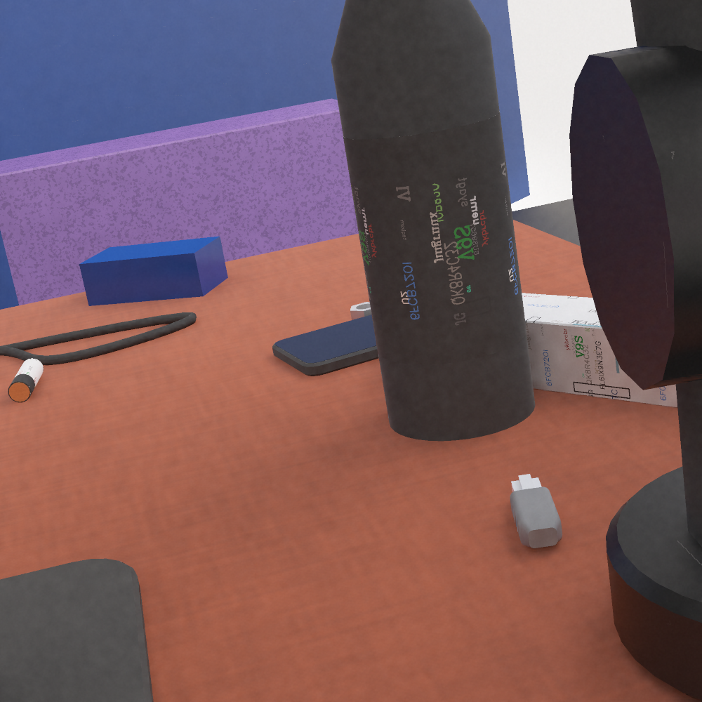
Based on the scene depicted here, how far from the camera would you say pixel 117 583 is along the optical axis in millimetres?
480

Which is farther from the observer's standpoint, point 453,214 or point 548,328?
point 548,328

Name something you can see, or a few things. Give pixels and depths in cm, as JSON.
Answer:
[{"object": "battery", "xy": [25, 380], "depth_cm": 76.6}, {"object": "plug", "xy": [535, 513], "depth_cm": 47.6}]

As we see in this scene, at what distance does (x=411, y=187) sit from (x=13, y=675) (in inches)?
10.73

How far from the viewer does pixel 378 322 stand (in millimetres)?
598

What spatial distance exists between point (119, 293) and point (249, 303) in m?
0.129

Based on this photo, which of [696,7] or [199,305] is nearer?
[696,7]

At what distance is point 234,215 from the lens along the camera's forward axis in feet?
8.407

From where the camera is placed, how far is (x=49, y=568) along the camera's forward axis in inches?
19.80

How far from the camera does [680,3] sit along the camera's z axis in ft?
1.081

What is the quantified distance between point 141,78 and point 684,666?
12.405 ft

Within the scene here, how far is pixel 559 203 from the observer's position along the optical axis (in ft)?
18.477

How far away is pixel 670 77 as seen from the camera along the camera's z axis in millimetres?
320

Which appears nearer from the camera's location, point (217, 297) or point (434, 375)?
point (434, 375)

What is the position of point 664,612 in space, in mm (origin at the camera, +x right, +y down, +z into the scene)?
(93, 78, 361)

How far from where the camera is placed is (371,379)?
70.1 cm

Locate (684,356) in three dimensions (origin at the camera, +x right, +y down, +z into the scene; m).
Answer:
(0.090, 0.001, 0.328)

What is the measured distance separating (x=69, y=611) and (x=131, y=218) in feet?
6.920
